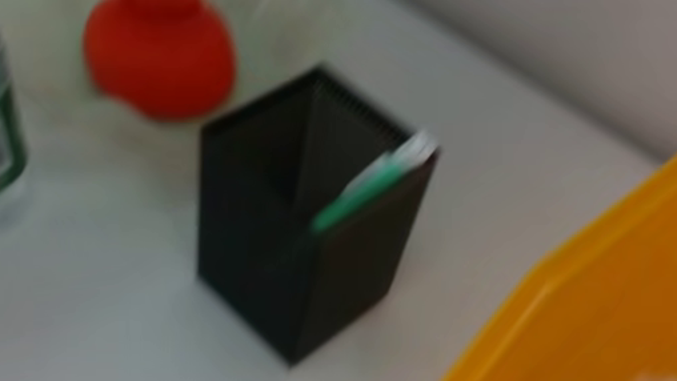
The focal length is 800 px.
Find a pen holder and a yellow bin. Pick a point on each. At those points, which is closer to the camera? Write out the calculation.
Pen holder: at (281, 156), depth ≈ 38.0 cm
Yellow bin: at (619, 305), depth ≈ 42.7 cm
Depths: 38.0 < 42.7
Closer to the camera: pen holder
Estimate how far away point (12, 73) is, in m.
0.45
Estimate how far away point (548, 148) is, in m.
0.51
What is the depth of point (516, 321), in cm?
29.6
